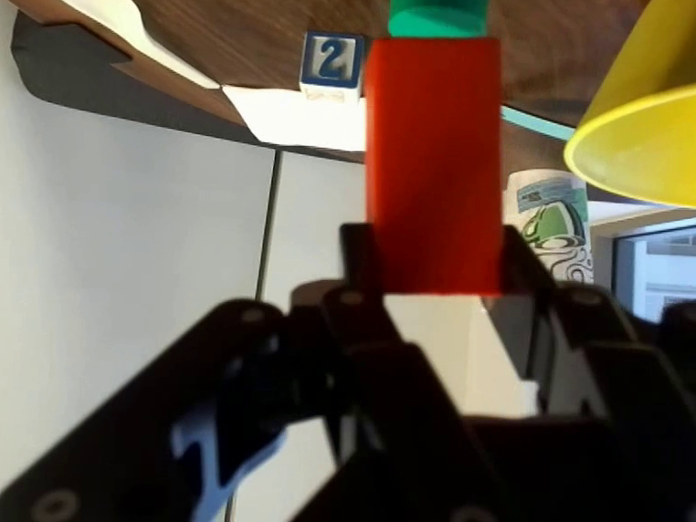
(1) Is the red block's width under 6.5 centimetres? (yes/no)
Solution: Yes.
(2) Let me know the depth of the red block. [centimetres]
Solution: 16 centimetres.
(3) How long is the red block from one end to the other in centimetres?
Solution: 6 centimetres.
